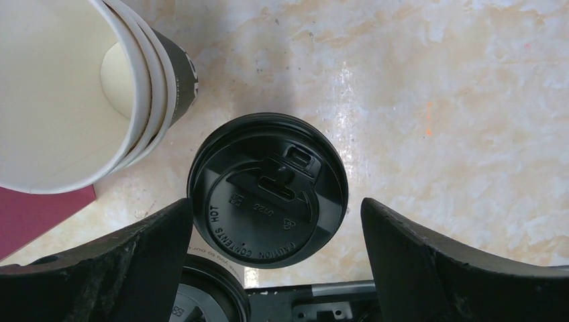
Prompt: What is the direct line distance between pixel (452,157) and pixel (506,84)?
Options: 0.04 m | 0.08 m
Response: 0.08 m

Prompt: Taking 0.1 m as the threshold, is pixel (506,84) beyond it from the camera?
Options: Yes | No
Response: Yes

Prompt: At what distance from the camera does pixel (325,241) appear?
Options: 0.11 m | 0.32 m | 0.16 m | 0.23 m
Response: 0.16 m

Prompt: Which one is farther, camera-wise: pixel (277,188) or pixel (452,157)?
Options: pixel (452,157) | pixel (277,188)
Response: pixel (452,157)

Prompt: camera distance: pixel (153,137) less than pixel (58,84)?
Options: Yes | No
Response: Yes

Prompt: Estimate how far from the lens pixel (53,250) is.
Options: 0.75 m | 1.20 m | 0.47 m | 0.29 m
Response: 0.29 m

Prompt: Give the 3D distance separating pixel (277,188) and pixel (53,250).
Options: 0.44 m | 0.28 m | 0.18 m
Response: 0.28 m

